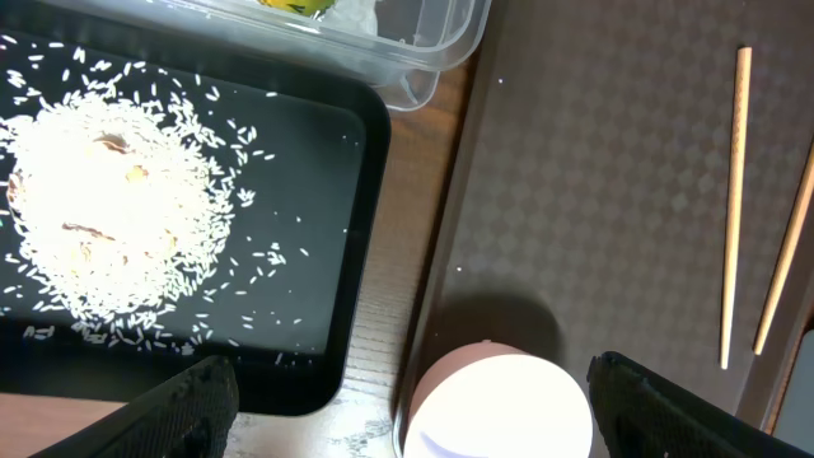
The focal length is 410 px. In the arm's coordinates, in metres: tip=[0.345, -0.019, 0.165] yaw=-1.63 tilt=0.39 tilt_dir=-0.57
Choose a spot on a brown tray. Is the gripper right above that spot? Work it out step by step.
Brown tray: at (578, 266)
Spot straight below the gripper: (355, 252)
Error right in the image: about 0.157 m
Error up in the image: about -0.014 m
Image right, in the arm's axes = (cos(yaw), sin(yaw)) = (cos(-1.63), sin(-1.63)) = (-0.059, -0.998)
Image up, in the arm's axes = (-sin(yaw), cos(yaw)) = (0.998, -0.059)
Move = error right * image right + error up * image up = 0.157 * (-0.059, -0.998) + (-0.014) * (0.998, -0.059) = (-0.023, -0.156) m
Target = tip + move = (0.345, -0.019) + (-0.023, -0.156) = (0.322, -0.175) m
Distance to move = sqrt((-0.023)^2 + (-0.156)^2) = 0.158 m
Lined up (within 0.02 m)? 0.158 >= 0.02, so no
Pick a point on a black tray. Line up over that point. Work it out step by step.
Black tray: at (323, 122)
Spot straight below the gripper: (355, 252)
Error right in the image: about -0.019 m
Error up in the image: about 0.079 m
Image right, in the arm's axes = (cos(yaw), sin(yaw)) = (cos(-1.63), sin(-1.63)) = (-0.059, -0.998)
Image up, in the arm's axes = (-sin(yaw), cos(yaw)) = (0.998, -0.059)
Move = error right * image right + error up * image up = -0.019 * (-0.059, -0.998) + 0.079 * (0.998, -0.059) = (0.080, 0.014) m
Target = tip + move = (0.345, -0.019) + (0.080, 0.014) = (0.425, -0.005) m
Distance to move = sqrt(0.080^2 + 0.014^2) = 0.081 m
Lined up before the move (within 0.02 m)? 0.081 >= 0.02, so no
